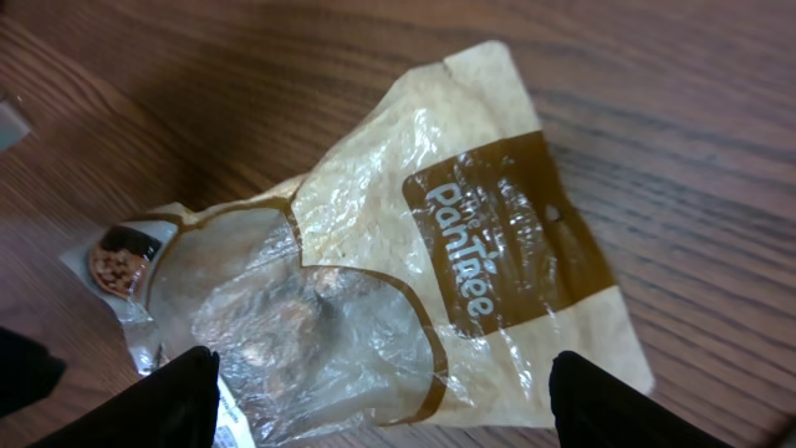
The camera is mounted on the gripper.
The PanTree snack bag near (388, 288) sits 72 millimetres from the gripper's fingertips.
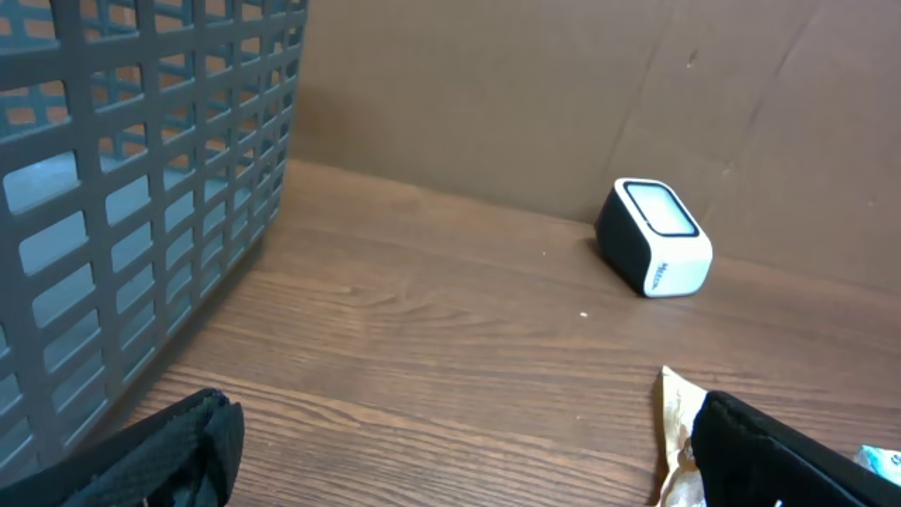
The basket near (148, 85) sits 176 millimetres from the gripper's fingertips.
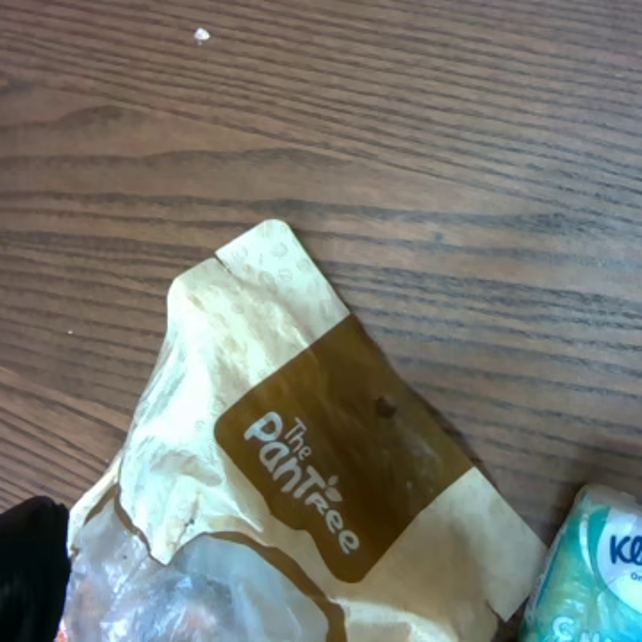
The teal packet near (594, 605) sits 113 millimetres from the gripper's fingertips.
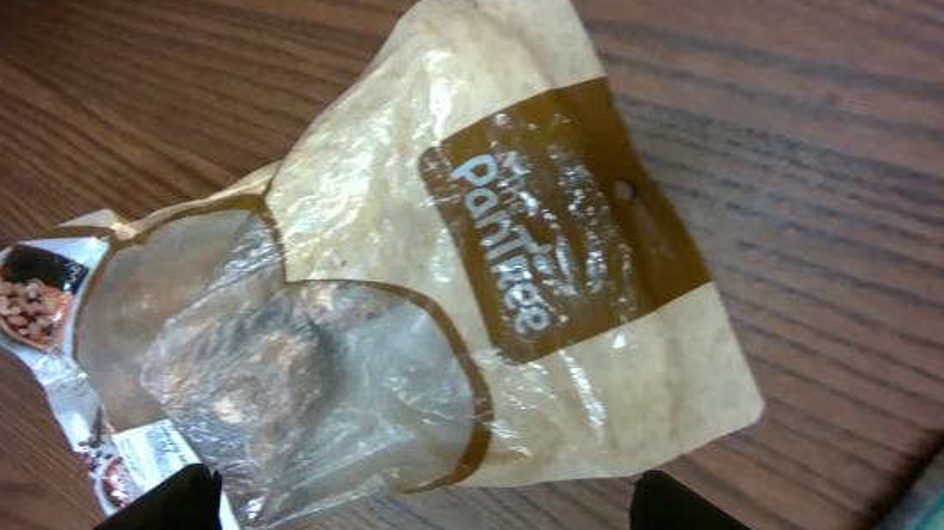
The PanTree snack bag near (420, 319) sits 77 millimetres from the gripper's fingertips.
